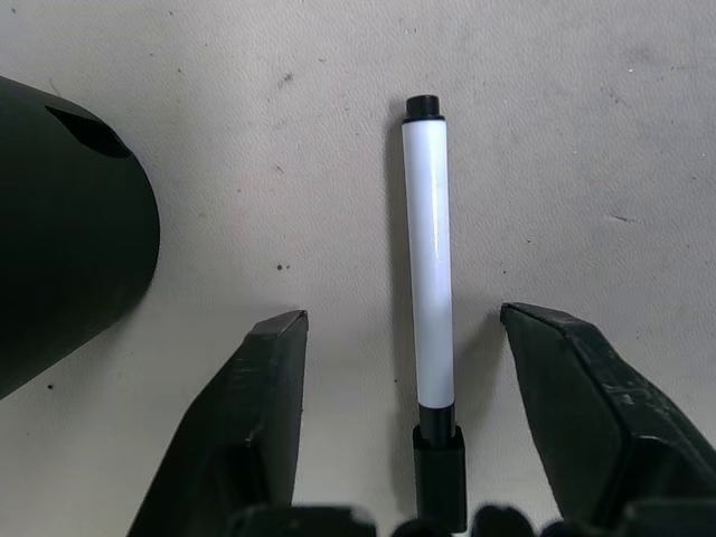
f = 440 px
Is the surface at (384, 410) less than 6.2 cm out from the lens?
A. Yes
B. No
B.
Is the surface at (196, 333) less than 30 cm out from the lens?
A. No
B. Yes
B.
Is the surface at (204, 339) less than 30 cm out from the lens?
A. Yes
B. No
A.
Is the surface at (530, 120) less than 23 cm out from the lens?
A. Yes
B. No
A.
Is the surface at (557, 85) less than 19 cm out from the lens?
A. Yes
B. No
A.
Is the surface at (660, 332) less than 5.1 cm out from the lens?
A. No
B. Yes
A.
